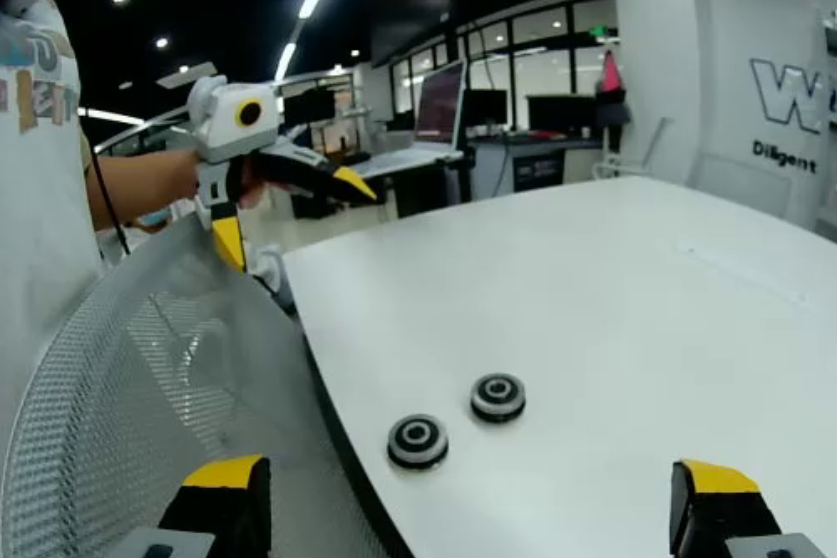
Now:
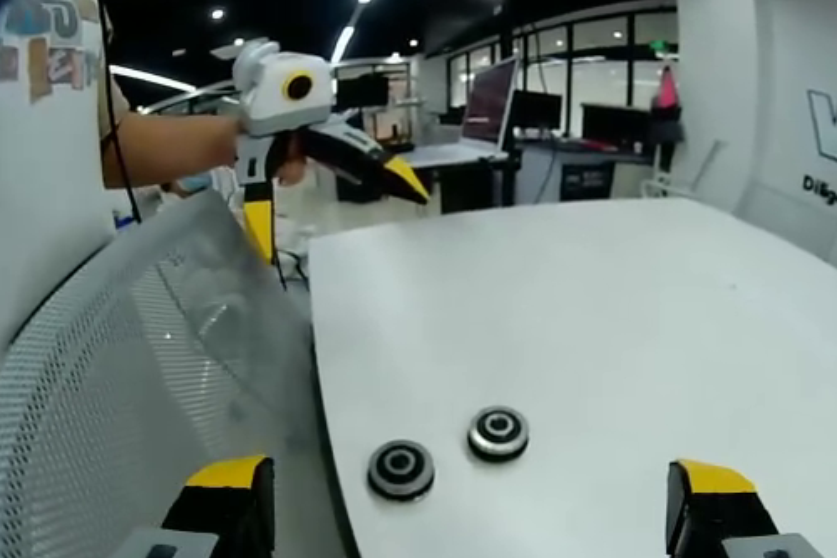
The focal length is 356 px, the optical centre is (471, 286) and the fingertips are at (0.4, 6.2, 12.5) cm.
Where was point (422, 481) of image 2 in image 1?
[438, 448]
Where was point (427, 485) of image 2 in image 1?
[443, 451]
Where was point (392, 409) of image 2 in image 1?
[397, 390]
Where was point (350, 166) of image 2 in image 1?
[303, 182]
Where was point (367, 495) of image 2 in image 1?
[389, 467]
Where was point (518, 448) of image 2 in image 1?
[517, 407]
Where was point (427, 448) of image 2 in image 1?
[439, 418]
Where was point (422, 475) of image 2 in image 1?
[438, 443]
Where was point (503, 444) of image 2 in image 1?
[503, 405]
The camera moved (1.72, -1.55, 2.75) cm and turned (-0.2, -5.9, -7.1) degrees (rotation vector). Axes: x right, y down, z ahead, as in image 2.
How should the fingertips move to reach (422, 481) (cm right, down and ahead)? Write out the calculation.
Match in image 1: (438, 448)
Lens distortion: too large to triangulate
Estimated depth ≈ 19.3 cm
Right of the camera ≈ -3.0 cm
Down from the camera ≈ 11.9 cm
From the fingertips = (right, down, depth) - fingertips = (-3.0, 11.9, 19.3) - (0.4, 6.2, 12.5) = (-3.4, 5.7, 6.8) cm
Would the fingertips close on that exact spot? no
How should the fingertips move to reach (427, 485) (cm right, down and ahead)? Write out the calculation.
Match in image 1: (443, 451)
Lens distortion: too large to triangulate
Estimated depth ≈ 19.7 cm
Right of the camera ≈ -2.8 cm
Down from the camera ≈ 12.4 cm
From the fingertips = (right, down, depth) - fingertips = (-2.8, 12.4, 19.7) - (0.4, 6.2, 12.5) = (-3.2, 6.2, 7.2) cm
Would the fingertips close on that exact spot? no
